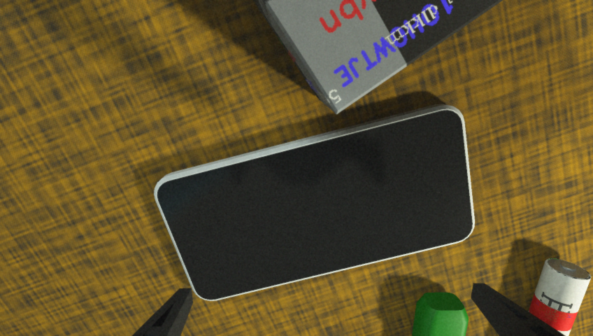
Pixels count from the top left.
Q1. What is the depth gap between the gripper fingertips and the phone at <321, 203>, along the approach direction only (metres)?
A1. Approx. 0.053 metres.

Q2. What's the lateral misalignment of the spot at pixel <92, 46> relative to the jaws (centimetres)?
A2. I'd say 9.5 centimetres left.

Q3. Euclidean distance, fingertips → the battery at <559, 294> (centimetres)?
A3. About 13.3 centimetres straight-line.

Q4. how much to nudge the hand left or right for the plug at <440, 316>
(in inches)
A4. That's 2.4 inches right.

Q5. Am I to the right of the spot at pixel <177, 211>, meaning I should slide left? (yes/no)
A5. yes

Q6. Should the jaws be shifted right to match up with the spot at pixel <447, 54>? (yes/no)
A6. yes

